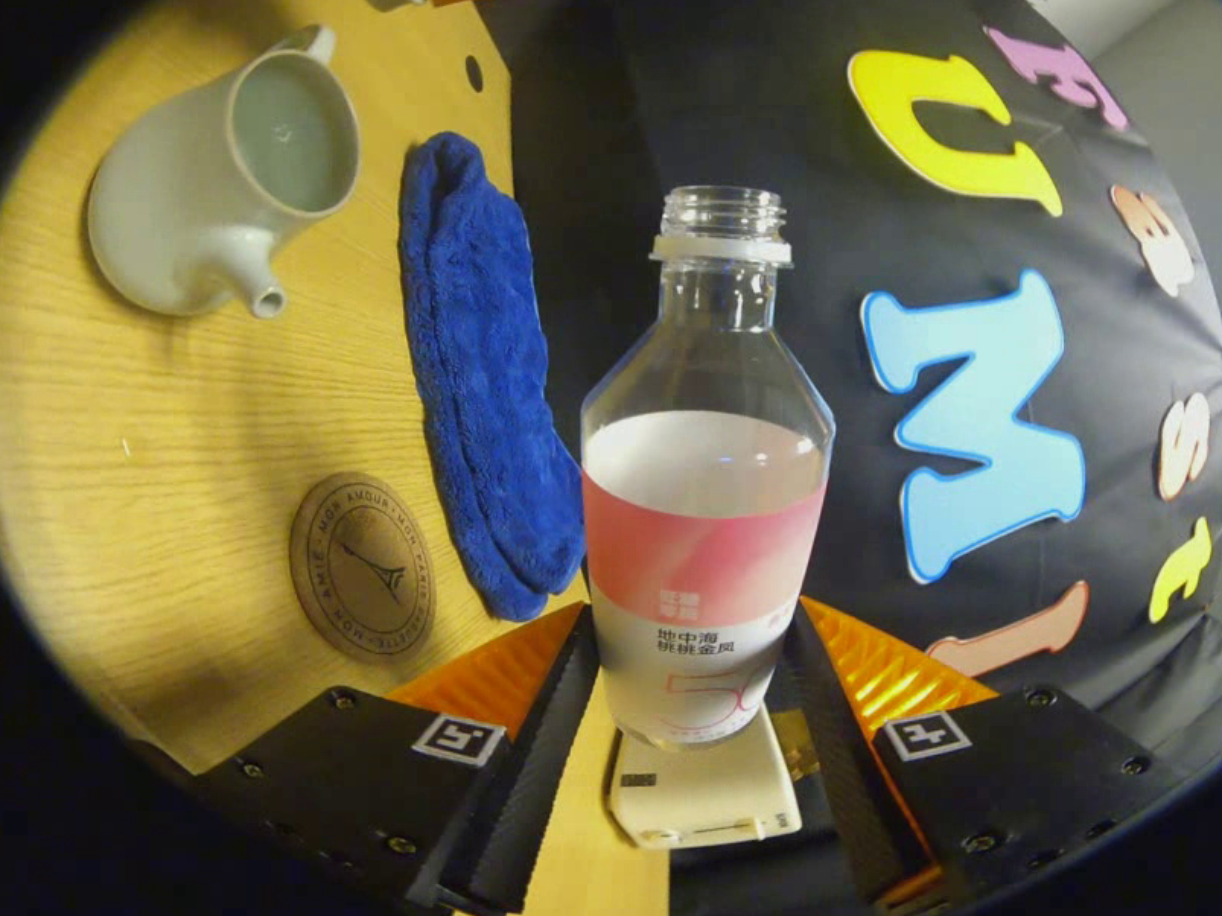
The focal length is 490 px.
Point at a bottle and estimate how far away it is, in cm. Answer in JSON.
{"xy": [708, 420], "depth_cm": 8.9}
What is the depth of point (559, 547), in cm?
27.6
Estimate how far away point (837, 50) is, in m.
0.49
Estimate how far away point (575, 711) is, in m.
0.10
